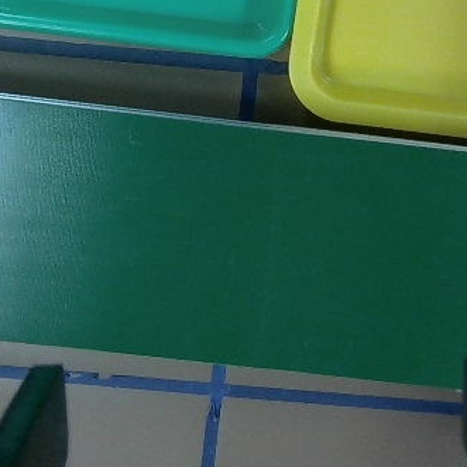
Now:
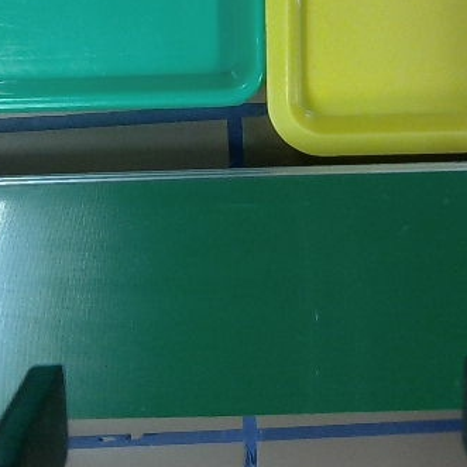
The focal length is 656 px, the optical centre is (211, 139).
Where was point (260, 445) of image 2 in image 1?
[225, 400]
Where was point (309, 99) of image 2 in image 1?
[329, 64]
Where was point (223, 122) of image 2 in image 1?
[240, 75]
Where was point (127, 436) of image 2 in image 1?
[94, 375]
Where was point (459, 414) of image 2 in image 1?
[424, 395]
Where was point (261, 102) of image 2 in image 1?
[281, 60]
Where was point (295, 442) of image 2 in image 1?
[260, 402]
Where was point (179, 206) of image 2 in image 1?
[189, 148]
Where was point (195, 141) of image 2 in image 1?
[208, 90]
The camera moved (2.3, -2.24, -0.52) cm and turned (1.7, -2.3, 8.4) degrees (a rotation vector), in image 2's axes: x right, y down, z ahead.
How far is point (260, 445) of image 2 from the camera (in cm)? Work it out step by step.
Match in image 1: (225, 400)
Lens distortion: small
With the camera's turn undone = (225, 400) rotated by (-1.7, 2.3, -8.4) degrees = (292, 417)
Shift in x = 292 − 260 = 32 px
Pixels from centre = 292 − 211 = 81 px
Depth = (focal length × move right − pixels from centre × move ahead) / shift = (656 × 2.3 − 81 × (-0.52)) / 32 = (1508.8 − (-42.12)) / 32 = 1550.92 / 32 = 48.5 cm
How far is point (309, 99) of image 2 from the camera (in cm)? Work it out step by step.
Match in image 1: (329, 64)
Lens distortion: small
With the camera's turn undone = (329, 64) rotated by (-1.7, 2.3, -8.4) degrees = (345, 65)
Shift in x = 345 − 309 = 36 px
Pixels from centre = 345 − 211 = 134 px
Depth = (focal length × move right − pixels from centre × move ahead) / shift = (656 × 2.3 − 134 × (-0.52)) / 36 = (1508.8 − (-69.68)) / 36 = 1578.48 / 36 = 43.8 cm
